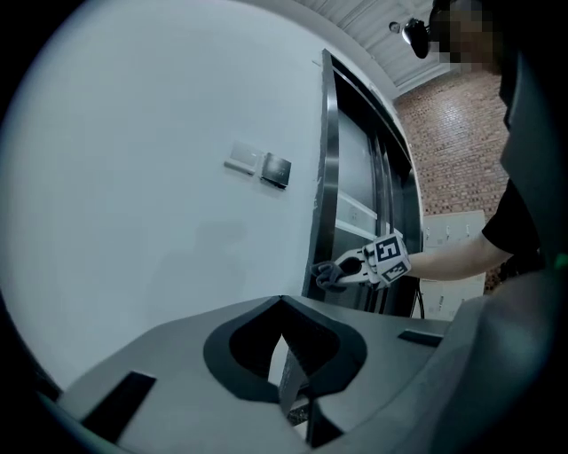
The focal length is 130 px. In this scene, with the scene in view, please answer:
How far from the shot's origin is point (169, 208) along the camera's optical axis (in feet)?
0.799

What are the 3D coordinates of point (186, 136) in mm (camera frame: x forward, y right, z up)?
(264, -248, 224)

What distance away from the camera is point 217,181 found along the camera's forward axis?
0.300 meters

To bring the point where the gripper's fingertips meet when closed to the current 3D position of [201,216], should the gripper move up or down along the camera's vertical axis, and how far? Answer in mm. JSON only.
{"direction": "up", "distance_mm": 69}

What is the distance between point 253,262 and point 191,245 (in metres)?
0.152

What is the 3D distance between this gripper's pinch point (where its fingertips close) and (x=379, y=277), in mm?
249

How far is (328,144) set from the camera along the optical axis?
45.2 centimetres

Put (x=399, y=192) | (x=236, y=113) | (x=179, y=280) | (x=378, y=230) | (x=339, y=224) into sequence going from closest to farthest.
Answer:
(x=179, y=280)
(x=236, y=113)
(x=339, y=224)
(x=378, y=230)
(x=399, y=192)

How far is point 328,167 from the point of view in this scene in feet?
1.428

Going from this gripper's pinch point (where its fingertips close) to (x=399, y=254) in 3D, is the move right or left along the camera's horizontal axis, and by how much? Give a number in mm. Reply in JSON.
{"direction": "right", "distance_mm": 220}

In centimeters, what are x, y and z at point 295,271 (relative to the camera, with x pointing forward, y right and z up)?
(37.7, 3.7, -14.1)

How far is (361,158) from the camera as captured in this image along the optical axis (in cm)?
98.9

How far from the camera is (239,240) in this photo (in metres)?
0.313

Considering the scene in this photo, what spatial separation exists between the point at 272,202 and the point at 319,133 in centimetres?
39.1

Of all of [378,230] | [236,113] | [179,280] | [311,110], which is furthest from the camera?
[378,230]

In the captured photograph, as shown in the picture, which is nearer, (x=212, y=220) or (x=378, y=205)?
(x=212, y=220)

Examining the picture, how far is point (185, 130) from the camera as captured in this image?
0.261 m

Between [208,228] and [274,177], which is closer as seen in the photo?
[208,228]

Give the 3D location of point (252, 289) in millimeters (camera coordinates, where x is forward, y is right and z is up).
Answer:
(314, -78, -167)

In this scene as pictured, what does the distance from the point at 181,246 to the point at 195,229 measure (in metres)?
0.051

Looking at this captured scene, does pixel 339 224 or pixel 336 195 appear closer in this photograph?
pixel 336 195

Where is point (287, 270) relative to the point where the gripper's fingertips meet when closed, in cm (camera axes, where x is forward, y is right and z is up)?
(25.5, 0.2, -8.0)

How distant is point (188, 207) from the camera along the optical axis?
0.264 m

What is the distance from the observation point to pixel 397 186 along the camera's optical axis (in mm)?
1459

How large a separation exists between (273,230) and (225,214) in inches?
5.12

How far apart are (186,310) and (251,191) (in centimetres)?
33.3

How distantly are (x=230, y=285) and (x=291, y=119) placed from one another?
579mm
